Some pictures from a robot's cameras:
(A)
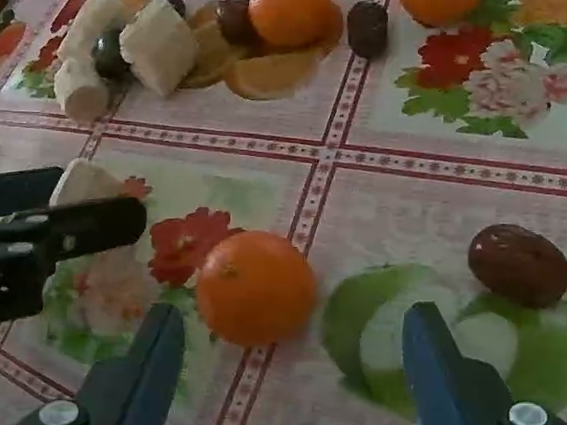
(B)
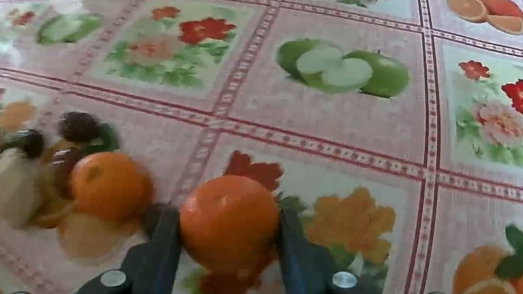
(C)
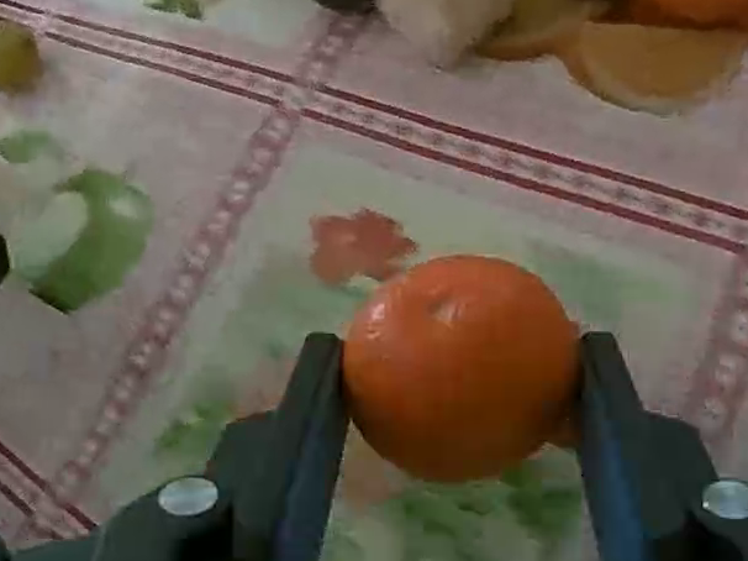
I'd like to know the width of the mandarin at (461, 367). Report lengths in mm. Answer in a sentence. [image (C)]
My estimate is 33 mm.

